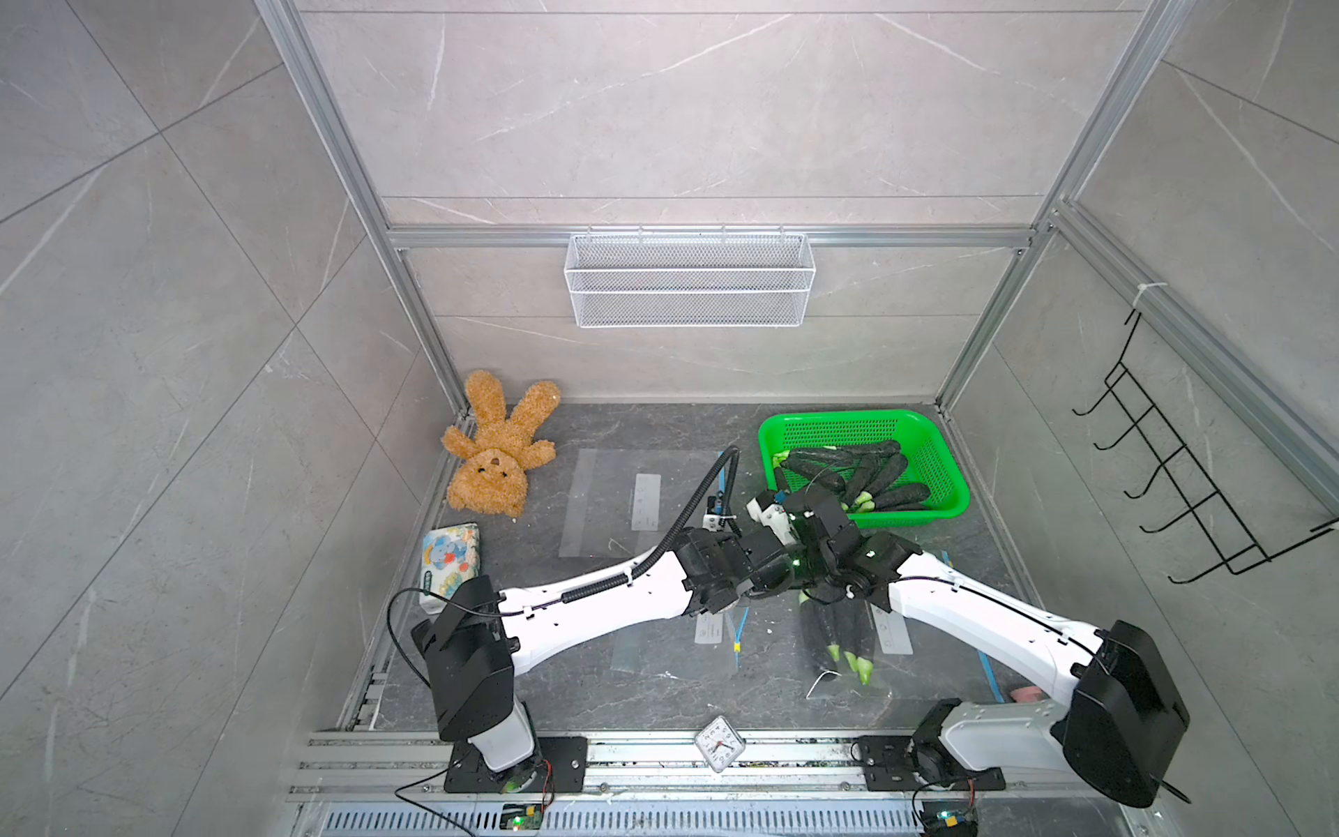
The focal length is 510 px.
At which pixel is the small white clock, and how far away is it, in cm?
(720, 744), 75.4 cm
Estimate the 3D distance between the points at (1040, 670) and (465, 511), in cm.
93.7
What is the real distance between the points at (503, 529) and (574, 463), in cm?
20.5
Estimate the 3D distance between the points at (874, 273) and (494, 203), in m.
0.732
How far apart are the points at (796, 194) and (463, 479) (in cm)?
80.8
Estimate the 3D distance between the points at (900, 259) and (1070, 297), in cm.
29.2
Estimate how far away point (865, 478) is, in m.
1.051
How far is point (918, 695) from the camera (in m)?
0.813
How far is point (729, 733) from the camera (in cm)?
76.4
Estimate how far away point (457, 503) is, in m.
0.989
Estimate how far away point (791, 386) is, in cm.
124.2
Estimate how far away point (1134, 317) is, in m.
0.743
